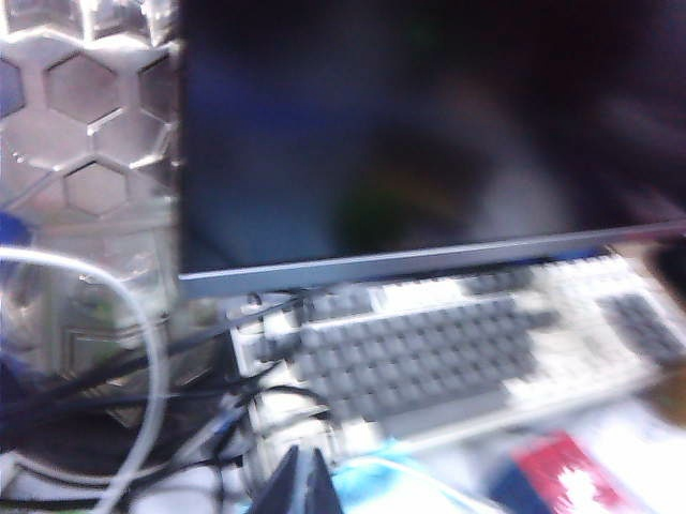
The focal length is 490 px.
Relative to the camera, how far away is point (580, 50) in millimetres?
200

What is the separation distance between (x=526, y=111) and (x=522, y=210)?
6.6cm

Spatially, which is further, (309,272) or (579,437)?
(579,437)

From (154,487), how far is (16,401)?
3.92 inches

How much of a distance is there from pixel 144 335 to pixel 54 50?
158 mm

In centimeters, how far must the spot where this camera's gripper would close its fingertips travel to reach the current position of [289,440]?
24.2

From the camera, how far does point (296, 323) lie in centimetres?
37.9

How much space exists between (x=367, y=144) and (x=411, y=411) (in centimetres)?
22.9

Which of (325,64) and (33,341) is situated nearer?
(325,64)

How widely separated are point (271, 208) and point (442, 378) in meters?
0.237

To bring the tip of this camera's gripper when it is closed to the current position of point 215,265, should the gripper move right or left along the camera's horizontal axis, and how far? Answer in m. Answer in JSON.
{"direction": "left", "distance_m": 0.050}

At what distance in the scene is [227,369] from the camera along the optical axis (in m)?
0.346

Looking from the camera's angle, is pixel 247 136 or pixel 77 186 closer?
pixel 247 136

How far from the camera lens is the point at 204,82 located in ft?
0.511

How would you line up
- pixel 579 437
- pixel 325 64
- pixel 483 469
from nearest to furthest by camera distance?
pixel 325 64 → pixel 483 469 → pixel 579 437

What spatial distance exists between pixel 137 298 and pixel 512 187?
0.684ft

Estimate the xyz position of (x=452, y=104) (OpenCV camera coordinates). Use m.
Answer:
(0.041, -0.062, 0.197)

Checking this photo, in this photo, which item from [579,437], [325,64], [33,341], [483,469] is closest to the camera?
[325,64]

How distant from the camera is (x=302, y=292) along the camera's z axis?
1.317ft

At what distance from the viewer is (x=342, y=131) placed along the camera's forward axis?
186 mm

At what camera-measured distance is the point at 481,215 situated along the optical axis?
0.255 m

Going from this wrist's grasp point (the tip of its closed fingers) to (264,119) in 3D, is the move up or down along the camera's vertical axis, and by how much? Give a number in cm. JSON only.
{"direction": "up", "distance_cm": 8.7}

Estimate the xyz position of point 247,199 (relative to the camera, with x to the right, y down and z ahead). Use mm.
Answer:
(-42, -23, 193)

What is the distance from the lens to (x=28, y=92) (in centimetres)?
18.9

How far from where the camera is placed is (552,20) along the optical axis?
186mm

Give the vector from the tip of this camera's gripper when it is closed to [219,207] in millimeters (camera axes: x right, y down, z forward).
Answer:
(-43, -58, 96)

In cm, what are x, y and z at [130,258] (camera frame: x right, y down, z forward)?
(-11.6, 0.0, 25.4)
